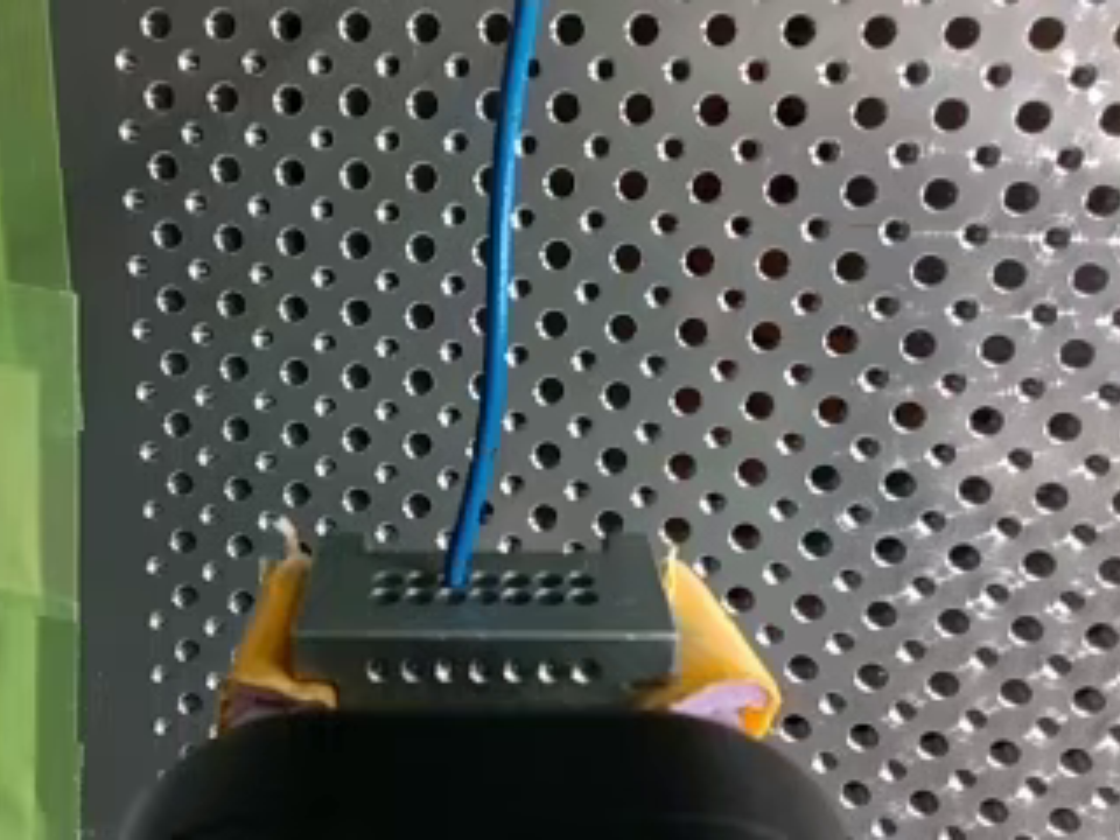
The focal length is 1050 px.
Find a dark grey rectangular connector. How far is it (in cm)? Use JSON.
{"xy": [554, 635], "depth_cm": 11.0}
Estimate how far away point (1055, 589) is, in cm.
30.0
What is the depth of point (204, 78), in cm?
30.9
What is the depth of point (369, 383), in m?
0.328
